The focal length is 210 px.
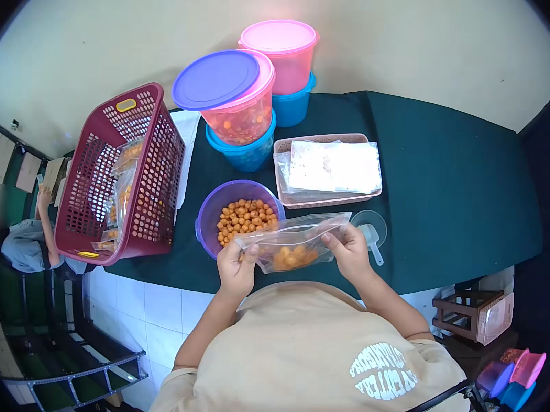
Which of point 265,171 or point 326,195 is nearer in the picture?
point 326,195

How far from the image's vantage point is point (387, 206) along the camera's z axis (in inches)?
24.37

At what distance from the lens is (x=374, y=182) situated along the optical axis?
23.49 inches

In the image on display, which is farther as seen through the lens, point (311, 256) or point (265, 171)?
point (265, 171)

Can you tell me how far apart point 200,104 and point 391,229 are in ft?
2.091

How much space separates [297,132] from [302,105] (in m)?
0.129

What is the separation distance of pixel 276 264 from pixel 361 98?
0.751 metres

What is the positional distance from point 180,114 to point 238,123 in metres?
0.549

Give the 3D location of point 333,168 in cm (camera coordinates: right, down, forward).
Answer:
(18.0, -11.5, 62.5)

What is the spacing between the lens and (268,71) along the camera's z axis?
0.391 m

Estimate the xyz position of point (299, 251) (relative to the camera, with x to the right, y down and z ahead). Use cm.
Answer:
(4.4, 8.2, 37.4)

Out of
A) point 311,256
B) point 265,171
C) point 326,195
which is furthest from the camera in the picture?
point 265,171

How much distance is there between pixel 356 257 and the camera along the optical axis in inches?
11.72

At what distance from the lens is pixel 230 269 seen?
29.8 cm

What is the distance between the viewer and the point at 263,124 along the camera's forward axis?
20.58 inches

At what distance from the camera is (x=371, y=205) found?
633 millimetres

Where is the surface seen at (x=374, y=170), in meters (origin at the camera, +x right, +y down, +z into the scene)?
(0.311, -0.113, 0.603)

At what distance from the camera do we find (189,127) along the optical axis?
816mm

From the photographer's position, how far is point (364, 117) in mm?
715

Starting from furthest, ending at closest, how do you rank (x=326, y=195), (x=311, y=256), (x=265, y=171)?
(x=265, y=171)
(x=326, y=195)
(x=311, y=256)

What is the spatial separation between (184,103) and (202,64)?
132 millimetres

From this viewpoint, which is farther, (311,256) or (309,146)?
(309,146)

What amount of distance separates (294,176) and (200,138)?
1.412 feet
